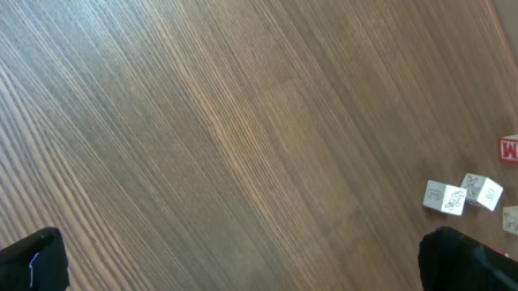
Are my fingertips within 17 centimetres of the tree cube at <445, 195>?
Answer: no
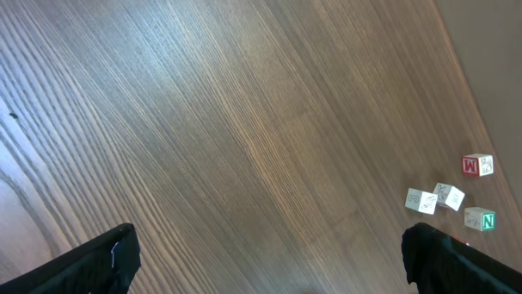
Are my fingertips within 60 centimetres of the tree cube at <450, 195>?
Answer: yes
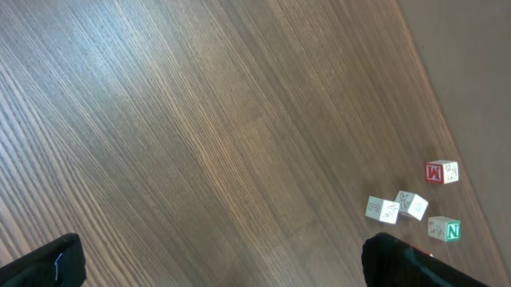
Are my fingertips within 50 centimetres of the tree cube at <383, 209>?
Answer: yes
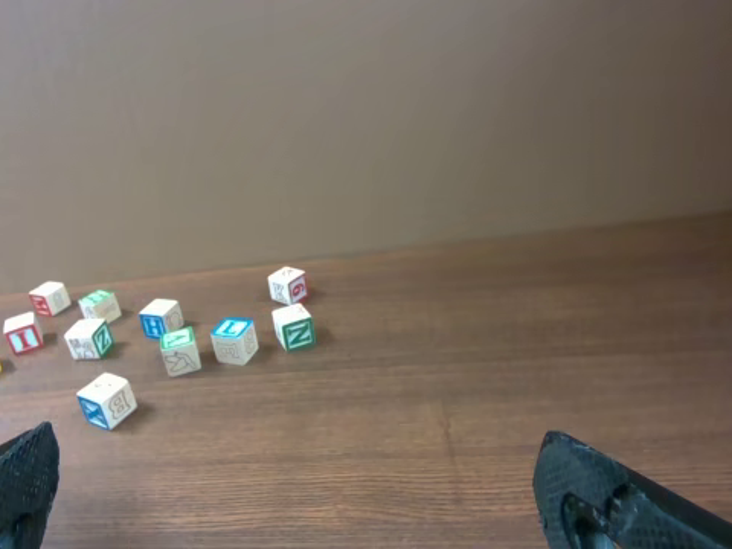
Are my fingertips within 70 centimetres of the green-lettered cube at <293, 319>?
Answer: yes
